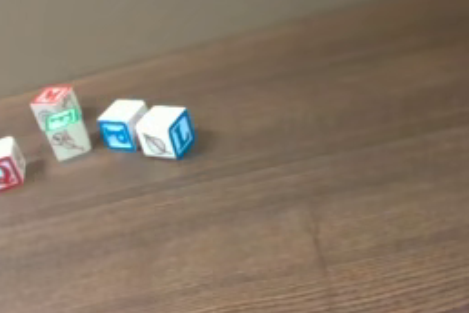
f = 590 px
The cube located at [166, 130] lies at roughly 44.5 cm from the camera.
The cube located at [166, 130] measures 4.5 cm across.
